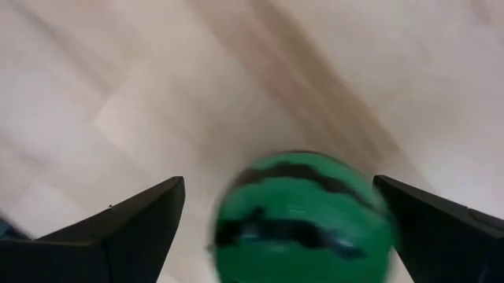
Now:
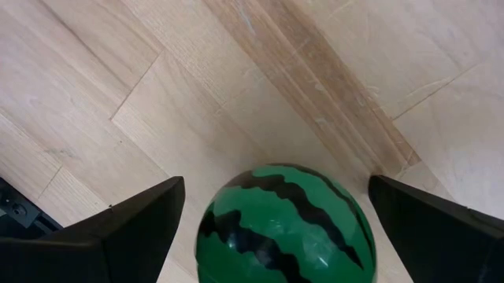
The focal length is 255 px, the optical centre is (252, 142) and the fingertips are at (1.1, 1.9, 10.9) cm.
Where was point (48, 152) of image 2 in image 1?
[24, 160]
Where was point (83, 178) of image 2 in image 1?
[61, 185]
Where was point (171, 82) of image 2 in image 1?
[155, 82]
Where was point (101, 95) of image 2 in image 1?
[82, 97]
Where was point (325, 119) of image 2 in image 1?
[310, 114]
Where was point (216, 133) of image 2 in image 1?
[203, 132]
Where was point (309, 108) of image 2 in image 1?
[295, 104]
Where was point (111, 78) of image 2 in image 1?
[94, 79]
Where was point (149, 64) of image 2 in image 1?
[132, 63]
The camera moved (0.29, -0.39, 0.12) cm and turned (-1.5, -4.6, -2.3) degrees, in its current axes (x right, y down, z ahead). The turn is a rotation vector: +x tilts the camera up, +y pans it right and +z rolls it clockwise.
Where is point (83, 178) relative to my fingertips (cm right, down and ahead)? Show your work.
Match in image 1: (61, 185)
Lens distortion: small
Corrected for the turn = (61, 185) rotated by (1.5, 4.6, 2.3) degrees = (90, 169)
Shift in y = 169 - 178 = -9 px, too small to triangulate
Estimated depth ~ 12.7 cm
Right of the camera = (x - centre x) * depth / focal length = (83 - 252) * 12.7 / 255 = -8.4 cm
Down from the camera = (y - centre y) * depth / focal length = (178 - 142) * 12.7 / 255 = 1.8 cm
Offset = (right, down, depth) - fingertips = (-8.4, 1.8, 12.7) - (1.1, 1.9, 10.9) = (-9.5, -0.1, 1.8) cm
Between the fingers? no
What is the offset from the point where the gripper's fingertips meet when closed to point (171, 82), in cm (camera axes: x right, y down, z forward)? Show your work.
Match in image 1: (155, 82)
Lens distortion: small
Corrected for the turn = (155, 82) rotated by (1.5, 4.6, 2.3) degrees = (180, 73)
Shift in x = 180 - 171 = 9 px, too small to triangulate
Estimated depth ~ 9.6 cm
Right of the camera = (x - centre x) * depth / focal length = (171 - 252) * 9.6 / 255 = -3.0 cm
Down from the camera = (y - centre y) * depth / focal length = (82 - 142) * 9.6 / 255 = -2.3 cm
Offset = (right, down, depth) - fingertips = (-3.0, -2.3, 9.6) - (1.1, 1.9, 10.9) = (-4.1, -4.2, -1.3) cm
Between the fingers? no
